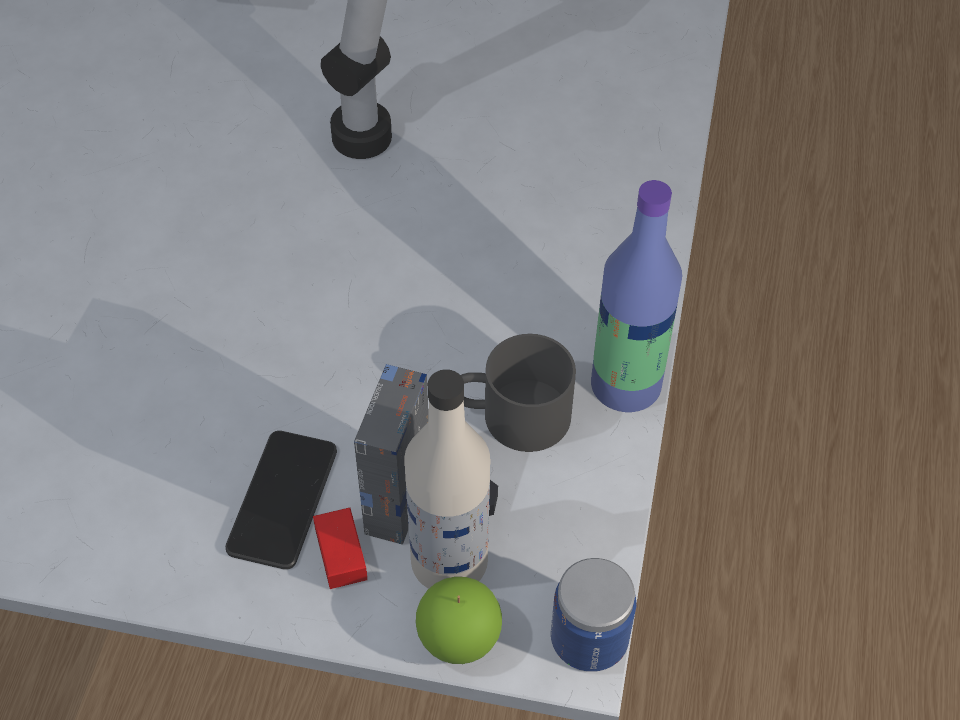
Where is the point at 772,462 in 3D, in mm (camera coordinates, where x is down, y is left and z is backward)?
(175, -500, -2540)

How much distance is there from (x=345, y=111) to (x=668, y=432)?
1052 mm

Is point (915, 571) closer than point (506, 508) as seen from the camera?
No

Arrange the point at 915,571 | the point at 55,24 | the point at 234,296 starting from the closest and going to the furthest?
the point at 234,296, the point at 55,24, the point at 915,571

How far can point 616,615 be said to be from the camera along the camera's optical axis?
132.3cm

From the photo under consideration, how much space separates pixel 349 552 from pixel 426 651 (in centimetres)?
12.1

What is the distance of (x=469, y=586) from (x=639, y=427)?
0.961ft

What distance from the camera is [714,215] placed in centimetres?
286.9

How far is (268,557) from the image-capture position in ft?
4.769

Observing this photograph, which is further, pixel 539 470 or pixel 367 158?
pixel 367 158

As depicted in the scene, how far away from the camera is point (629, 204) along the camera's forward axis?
1739mm

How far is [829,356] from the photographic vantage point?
2.673 metres

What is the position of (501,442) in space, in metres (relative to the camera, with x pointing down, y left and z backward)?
(0.086, -0.022, -1.541)

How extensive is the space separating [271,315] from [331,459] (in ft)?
0.680

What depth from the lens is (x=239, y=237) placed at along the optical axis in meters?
1.705

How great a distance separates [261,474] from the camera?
1.509 m

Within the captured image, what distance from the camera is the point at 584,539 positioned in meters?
1.477
